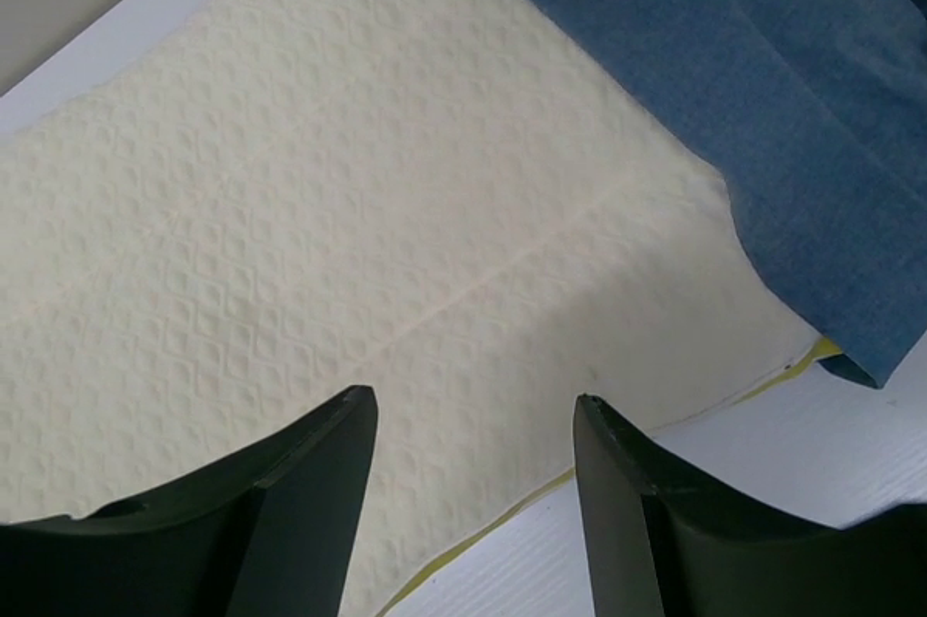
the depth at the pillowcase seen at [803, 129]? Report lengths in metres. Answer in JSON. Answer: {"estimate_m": 0.223}
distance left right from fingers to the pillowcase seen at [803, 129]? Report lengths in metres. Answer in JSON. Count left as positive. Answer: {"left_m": -0.119}
